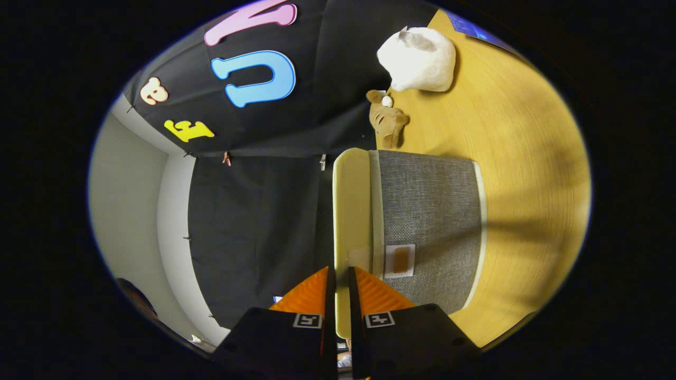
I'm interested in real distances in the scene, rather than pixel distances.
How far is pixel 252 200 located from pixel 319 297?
110.5cm

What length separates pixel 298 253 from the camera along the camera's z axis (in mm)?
980

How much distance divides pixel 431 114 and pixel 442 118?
46mm

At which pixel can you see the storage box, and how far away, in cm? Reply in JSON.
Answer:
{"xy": [430, 221], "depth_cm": 16.8}

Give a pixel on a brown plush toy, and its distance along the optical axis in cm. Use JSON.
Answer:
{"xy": [388, 122], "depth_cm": 42.0}

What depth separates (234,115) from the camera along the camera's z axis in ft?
2.115

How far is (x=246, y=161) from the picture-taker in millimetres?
1067

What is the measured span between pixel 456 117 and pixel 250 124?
0.912 meters

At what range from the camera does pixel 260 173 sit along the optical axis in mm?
1053

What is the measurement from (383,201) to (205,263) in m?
1.504

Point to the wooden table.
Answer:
(528,184)

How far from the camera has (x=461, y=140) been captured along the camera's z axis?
0.238 m

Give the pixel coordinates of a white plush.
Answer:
(417, 58)

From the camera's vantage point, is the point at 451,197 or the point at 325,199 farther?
the point at 325,199

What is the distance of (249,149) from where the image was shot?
102.0 cm

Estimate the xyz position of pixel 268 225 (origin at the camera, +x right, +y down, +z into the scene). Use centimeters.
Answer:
(-46.3, 20.7, 100.4)

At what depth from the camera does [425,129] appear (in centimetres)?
34.1

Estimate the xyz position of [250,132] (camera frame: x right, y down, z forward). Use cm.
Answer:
(-53.8, -42.8, 84.2)

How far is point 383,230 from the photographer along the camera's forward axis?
0.160 meters

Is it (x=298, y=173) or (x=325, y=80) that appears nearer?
(x=325, y=80)

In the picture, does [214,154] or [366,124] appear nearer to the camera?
[366,124]
